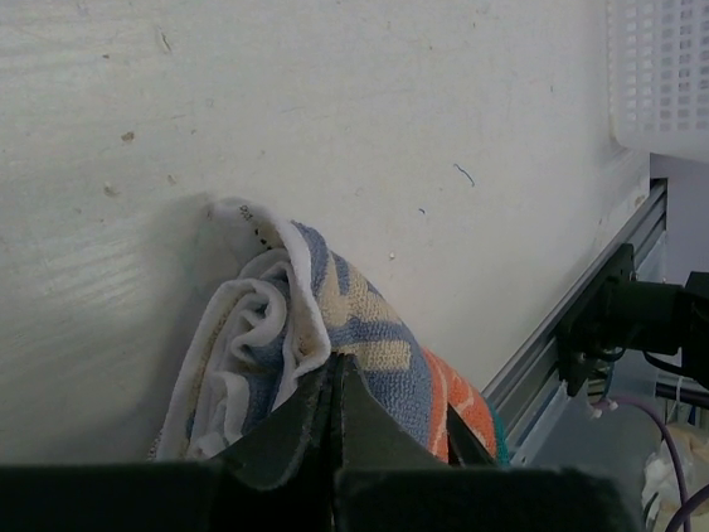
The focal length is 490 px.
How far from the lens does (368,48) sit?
7.88 inches

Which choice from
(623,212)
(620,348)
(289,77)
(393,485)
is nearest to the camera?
(393,485)

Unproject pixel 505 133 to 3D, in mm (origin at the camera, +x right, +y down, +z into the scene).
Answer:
(92, -80, 297)

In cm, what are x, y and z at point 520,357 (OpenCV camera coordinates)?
(11.5, 6.3, 33.6)

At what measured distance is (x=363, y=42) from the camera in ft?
0.649

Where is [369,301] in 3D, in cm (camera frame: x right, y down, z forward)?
(0.5, 1.1, 14.6)

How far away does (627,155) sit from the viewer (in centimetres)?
50.7

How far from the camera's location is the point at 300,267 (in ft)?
0.432

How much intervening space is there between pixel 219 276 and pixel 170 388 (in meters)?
0.037

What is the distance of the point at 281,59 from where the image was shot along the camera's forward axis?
16.8 cm

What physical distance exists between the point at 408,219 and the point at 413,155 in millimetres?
30

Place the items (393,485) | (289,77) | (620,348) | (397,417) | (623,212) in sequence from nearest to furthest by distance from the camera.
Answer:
(393,485)
(397,417)
(289,77)
(620,348)
(623,212)

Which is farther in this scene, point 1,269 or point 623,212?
point 623,212

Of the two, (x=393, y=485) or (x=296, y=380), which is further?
(x=296, y=380)

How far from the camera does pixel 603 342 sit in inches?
16.87

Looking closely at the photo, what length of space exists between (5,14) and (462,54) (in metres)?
0.202

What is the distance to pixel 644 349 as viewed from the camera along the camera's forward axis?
16.51 inches

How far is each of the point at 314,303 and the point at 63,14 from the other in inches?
3.62

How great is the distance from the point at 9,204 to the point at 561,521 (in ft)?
0.420

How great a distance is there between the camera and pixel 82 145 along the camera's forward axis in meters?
0.124

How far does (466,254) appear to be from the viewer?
0.273 meters

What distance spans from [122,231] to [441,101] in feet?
0.552
